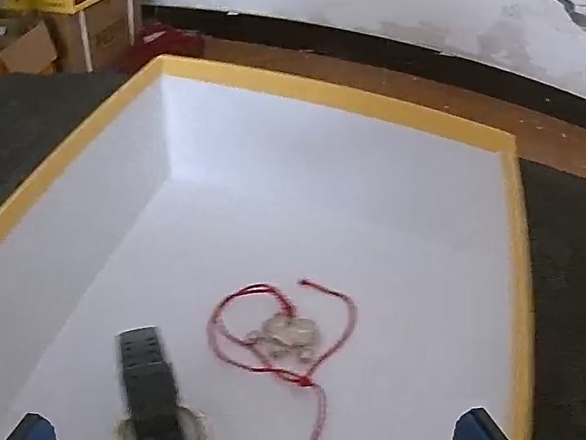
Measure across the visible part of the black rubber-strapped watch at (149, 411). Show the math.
True size ≈ 2.2 cm
Edges: (128, 417), (179, 405)
Size in pixels = √((179 - 128)² + (417 - 405)²) = 52 px
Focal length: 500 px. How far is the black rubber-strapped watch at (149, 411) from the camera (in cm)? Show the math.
Depth = focal length · true size / size in pixels = 500 · 2.2 / 52 = 21.2 cm
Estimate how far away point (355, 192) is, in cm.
35.1
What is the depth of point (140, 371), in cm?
21.5
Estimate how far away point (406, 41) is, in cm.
142.2
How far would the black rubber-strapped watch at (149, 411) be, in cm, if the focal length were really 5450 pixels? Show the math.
Depth = focal length · true size / size in pixels = 5450 · 2.2 / 52 = 230.6 cm
